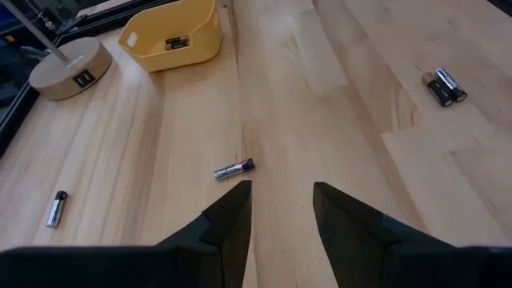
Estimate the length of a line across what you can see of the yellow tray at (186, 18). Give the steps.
Real size ≈ 15.8 cm
Edges: (120, 45), (220, 25)
Size in pixels = √((220 − 120)² + (45 − 25)²) = 102 px
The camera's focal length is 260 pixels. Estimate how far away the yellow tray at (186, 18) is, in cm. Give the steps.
Distance from the camera = focal length × real size / size in pixels = 260 × 15.8 / 102 = 40.3 cm
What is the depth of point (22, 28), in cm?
177.1
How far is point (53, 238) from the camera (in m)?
0.285
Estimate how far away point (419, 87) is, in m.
0.278
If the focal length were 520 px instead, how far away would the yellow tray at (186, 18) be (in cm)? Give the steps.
Distance from the camera = focal length × real size / size in pixels = 520 × 15.8 / 102 = 80.5 cm
